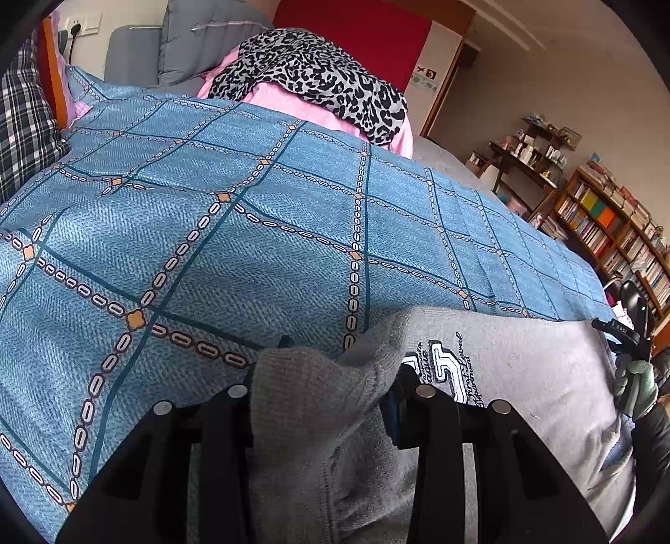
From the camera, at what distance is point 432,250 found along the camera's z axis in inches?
11.63

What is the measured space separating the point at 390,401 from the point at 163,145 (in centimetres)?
36.5

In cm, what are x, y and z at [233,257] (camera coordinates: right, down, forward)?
(-7.0, -1.3, 17.5)

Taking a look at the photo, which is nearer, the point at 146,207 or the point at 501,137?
the point at 146,207

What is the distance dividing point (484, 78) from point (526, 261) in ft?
16.085

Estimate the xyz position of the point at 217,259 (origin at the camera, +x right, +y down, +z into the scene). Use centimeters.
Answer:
(-8.0, -1.1, 16.7)

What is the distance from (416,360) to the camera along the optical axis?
0.534 feet

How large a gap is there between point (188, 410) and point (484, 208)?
0.558m

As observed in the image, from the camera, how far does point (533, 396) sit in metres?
0.174

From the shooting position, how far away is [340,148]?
0.389 metres

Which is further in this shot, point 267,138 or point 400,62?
point 400,62

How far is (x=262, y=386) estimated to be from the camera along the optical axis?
0.081m

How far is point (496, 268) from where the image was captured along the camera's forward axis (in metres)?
0.330

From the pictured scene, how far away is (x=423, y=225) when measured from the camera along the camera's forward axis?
33.6cm

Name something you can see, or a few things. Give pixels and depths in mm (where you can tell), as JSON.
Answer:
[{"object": "printed logo", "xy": [444, 368], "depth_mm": 167}, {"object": "blue patterned bedspread", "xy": [251, 234], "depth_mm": 197}, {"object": "pink pillow", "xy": [292, 104], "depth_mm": 641}, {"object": "leopard-print cloth", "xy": [309, 79], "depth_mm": 628}, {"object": "plaid pillow", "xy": [21, 117]}]

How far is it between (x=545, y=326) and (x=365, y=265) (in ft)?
0.918

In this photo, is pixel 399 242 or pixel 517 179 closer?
pixel 399 242

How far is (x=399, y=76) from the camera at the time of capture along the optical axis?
2.404m
